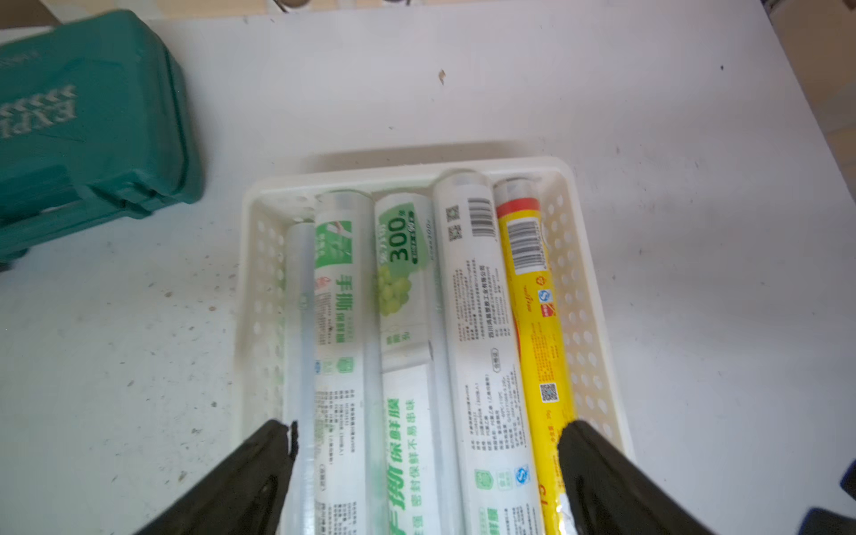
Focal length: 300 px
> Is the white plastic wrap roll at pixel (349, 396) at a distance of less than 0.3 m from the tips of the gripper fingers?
yep
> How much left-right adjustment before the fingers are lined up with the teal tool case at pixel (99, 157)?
27.7 cm left
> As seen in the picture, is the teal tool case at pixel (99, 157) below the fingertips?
nope
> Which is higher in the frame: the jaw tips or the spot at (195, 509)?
the jaw tips
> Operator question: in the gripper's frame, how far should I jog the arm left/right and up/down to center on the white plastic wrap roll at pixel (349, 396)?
5.1 cm left, then 7.0 cm down
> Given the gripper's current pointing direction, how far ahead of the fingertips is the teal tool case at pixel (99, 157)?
roughly 20.3 cm
